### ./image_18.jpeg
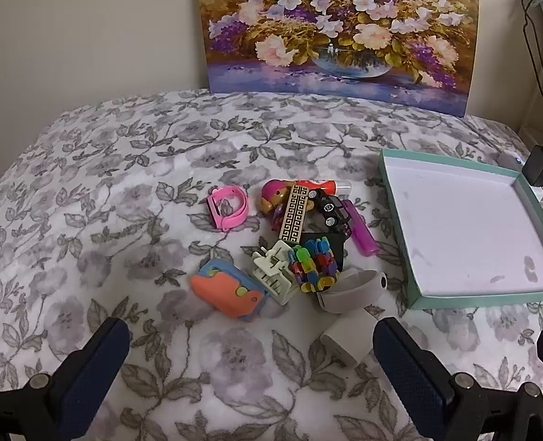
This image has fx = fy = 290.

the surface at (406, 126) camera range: 0.481 m
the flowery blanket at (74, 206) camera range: 0.376 m
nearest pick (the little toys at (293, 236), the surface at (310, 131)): the little toys at (293, 236)
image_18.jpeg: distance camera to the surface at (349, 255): 0.308 m
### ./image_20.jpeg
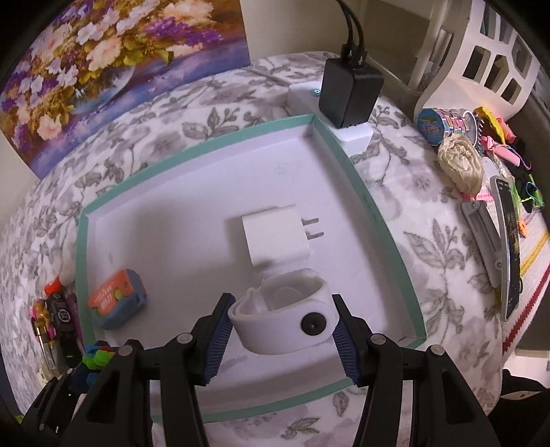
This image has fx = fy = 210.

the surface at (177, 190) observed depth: 0.197 m
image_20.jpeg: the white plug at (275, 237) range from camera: 0.149 m
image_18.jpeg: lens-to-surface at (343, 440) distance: 0.182 m
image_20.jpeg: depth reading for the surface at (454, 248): 0.170 m
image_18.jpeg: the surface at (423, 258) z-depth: 0.298 m
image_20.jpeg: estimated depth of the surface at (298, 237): 0.148 m
